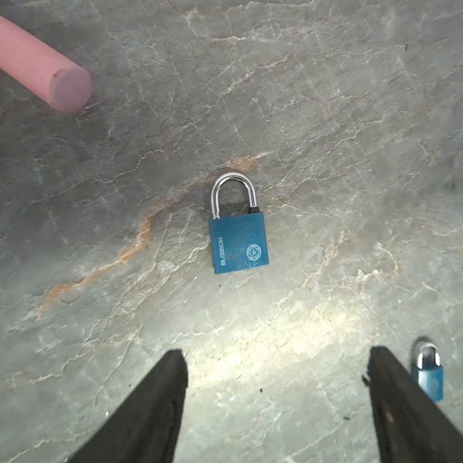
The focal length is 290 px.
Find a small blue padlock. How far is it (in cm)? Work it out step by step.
Position in the image: (237, 233)
Edge pixels: (230, 172), (242, 269)
Span in pixels = √((242 - 230)² + (269 - 172)²) = 98 px
Actual span ≈ 6.2 cm
Depth = focal length × actual span / span in pixels = 290 × 6.2 / 98 = 18.3 cm
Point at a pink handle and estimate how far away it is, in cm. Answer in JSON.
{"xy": [38, 66], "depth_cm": 14.6}
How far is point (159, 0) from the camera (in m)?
0.195
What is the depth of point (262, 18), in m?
0.210
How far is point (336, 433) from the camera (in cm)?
21.9
